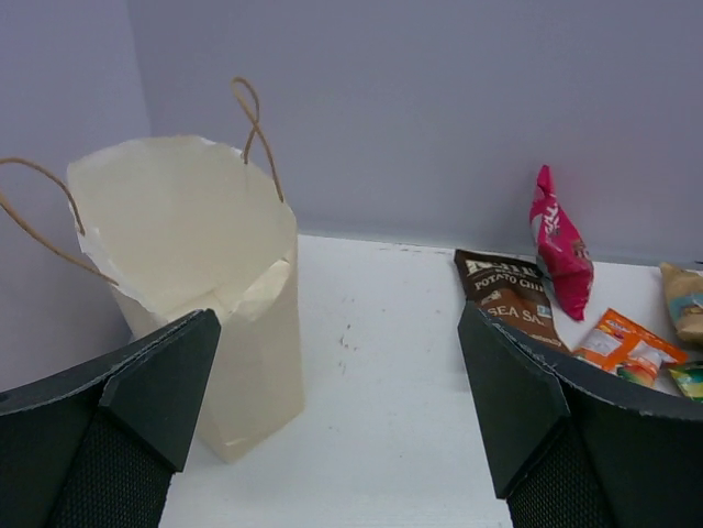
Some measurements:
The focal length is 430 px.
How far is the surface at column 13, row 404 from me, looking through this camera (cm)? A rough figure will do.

7 cm

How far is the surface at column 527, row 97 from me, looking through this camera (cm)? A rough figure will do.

67 cm

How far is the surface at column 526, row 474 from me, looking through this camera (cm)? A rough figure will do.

9 cm

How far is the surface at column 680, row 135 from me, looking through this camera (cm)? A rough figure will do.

72 cm

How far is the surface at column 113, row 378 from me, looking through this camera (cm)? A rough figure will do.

9 cm

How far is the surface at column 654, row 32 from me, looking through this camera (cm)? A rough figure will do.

60 cm

